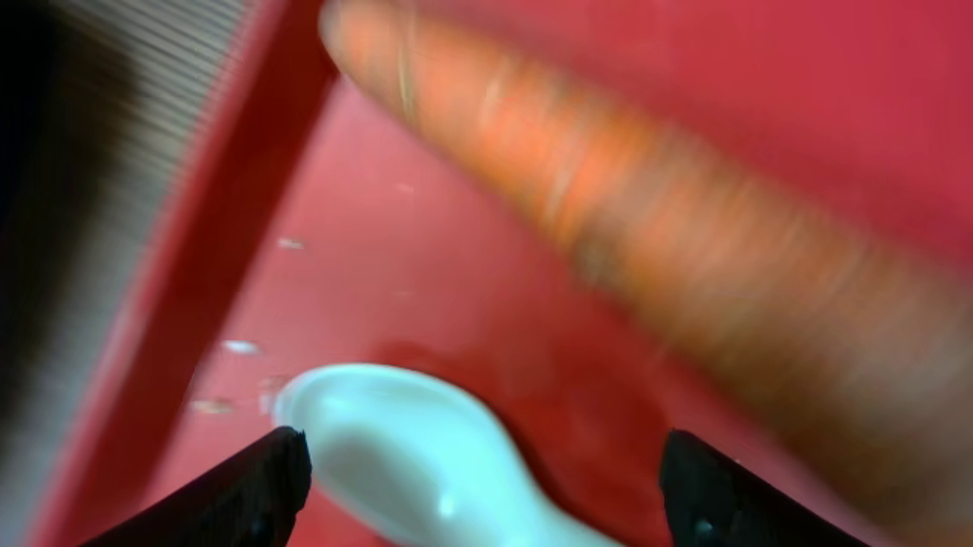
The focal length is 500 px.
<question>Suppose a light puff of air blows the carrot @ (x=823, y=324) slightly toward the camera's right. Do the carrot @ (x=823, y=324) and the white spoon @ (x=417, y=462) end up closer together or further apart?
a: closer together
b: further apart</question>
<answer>b</answer>
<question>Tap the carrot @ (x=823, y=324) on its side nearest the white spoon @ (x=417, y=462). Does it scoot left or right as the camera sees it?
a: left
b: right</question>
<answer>b</answer>
